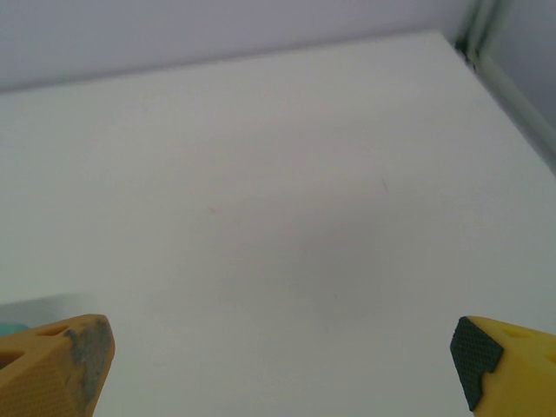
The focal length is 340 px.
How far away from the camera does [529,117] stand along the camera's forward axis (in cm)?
39.9

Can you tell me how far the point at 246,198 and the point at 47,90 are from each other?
0.330 m

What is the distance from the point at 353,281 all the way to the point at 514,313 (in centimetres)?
11.7

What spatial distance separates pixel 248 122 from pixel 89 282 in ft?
0.734

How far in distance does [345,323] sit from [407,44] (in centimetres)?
38.5

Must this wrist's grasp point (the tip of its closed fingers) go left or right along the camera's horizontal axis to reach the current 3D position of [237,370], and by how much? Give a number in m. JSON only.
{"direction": "left", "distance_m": 0.030}

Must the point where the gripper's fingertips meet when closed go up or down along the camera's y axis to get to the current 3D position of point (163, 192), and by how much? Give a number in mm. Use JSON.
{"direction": "up", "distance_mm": 51}

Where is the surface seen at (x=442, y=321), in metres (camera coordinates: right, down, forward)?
(0.118, 0.083, 0.244)

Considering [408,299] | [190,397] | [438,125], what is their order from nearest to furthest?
1. [190,397]
2. [408,299]
3. [438,125]

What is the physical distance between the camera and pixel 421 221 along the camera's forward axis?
11.52 inches

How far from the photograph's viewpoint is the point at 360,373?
0.748ft

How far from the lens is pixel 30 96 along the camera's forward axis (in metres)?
0.432

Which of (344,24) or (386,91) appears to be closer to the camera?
(386,91)

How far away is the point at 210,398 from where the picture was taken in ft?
0.735

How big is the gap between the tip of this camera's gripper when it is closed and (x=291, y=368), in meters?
0.157

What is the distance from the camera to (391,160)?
1.098 ft

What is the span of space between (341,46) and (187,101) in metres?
0.220

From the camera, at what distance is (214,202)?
317mm

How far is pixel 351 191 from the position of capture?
0.315 metres

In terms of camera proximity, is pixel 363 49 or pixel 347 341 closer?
pixel 347 341

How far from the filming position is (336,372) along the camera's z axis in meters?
0.229

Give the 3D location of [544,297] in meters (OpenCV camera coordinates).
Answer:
(0.197, 0.067, 0.250)

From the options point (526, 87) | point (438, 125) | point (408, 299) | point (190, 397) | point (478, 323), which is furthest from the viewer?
point (526, 87)

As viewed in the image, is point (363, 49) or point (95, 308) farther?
point (363, 49)

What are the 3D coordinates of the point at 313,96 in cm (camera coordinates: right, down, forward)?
(3.9, -13.0, 39.7)

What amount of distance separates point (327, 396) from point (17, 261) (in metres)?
0.280

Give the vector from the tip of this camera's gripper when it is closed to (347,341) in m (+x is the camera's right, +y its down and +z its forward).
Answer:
(0.047, 0.059, 0.146)
